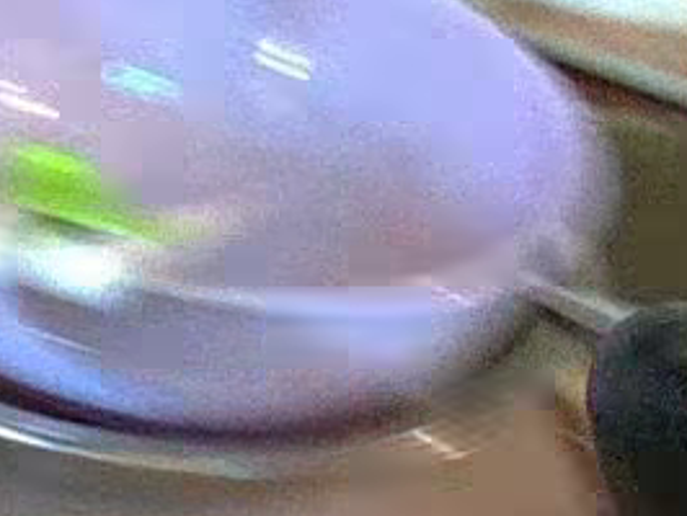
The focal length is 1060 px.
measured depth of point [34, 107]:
21.5cm
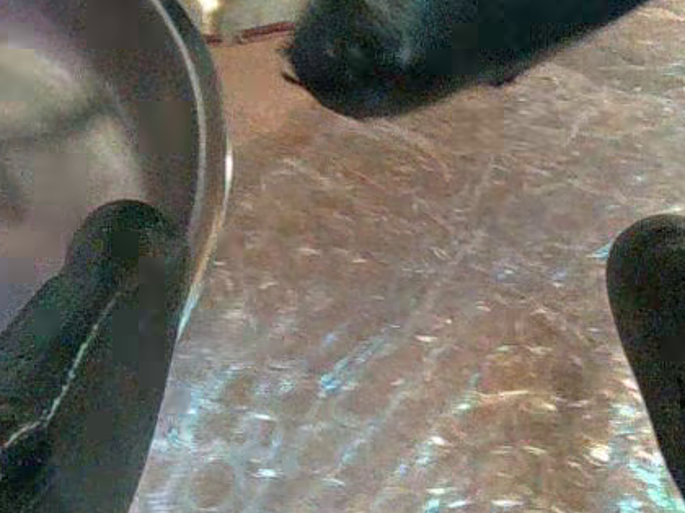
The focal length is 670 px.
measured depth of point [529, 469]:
11.9cm
